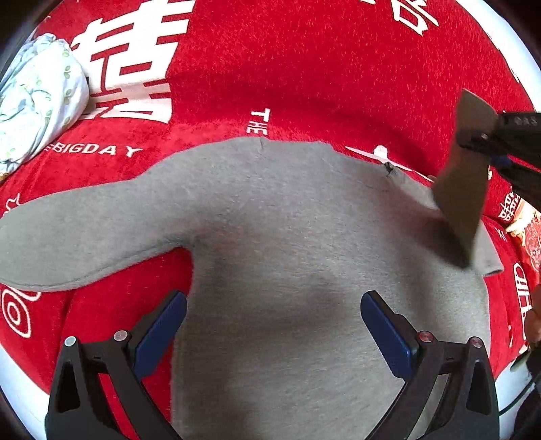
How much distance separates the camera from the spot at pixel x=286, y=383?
Roughly 0.110 m
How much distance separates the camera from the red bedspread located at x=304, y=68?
Roughly 0.251 m
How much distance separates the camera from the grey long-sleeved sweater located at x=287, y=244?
Roughly 0.170 m
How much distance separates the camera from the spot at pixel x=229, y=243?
Roughly 0.155 m
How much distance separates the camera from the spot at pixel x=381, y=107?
Roughly 0.276 m
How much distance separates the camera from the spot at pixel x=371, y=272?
Roughly 0.172 m
